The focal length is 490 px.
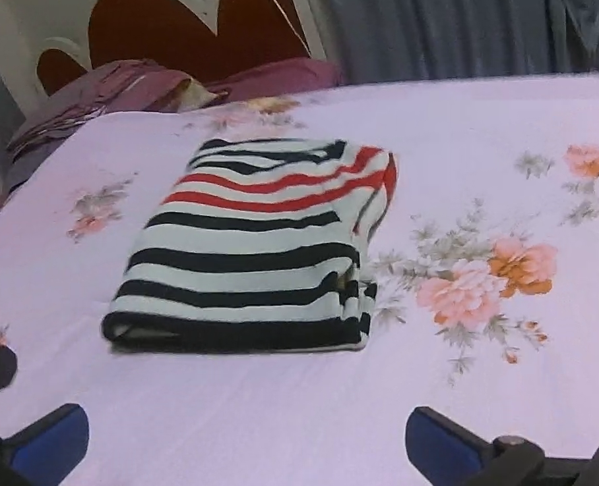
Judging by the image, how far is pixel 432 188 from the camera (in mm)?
477

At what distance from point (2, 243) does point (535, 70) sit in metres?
1.598

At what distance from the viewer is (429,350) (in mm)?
354

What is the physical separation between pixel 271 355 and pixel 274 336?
0.069 ft

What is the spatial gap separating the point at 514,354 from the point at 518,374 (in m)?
0.017

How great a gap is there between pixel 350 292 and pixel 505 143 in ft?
0.834

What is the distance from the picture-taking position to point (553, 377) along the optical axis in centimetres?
30.0

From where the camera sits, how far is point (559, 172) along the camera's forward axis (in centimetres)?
43.4

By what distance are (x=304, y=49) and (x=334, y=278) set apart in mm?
1521

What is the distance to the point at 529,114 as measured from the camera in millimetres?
519

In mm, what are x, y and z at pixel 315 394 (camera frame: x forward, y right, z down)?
(354, 13, 113)

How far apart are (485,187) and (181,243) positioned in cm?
29.7

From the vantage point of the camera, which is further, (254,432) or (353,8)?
(353,8)

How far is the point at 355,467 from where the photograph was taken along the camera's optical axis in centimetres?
29.7

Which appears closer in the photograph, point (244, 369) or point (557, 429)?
point (557, 429)

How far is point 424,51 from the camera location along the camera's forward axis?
1.560m

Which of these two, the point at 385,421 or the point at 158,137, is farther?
the point at 158,137

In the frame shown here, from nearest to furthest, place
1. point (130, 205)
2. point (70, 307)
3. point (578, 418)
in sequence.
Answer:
1. point (578, 418)
2. point (70, 307)
3. point (130, 205)

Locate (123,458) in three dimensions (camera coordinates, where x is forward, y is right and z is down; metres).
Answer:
(0.357, -0.144, 0.177)

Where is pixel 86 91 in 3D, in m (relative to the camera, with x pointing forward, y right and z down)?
(1.528, -0.719, -0.544)

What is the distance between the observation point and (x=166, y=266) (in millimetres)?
437

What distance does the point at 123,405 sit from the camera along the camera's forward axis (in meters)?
0.398

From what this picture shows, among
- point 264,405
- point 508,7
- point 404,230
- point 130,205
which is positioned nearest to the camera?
point 264,405
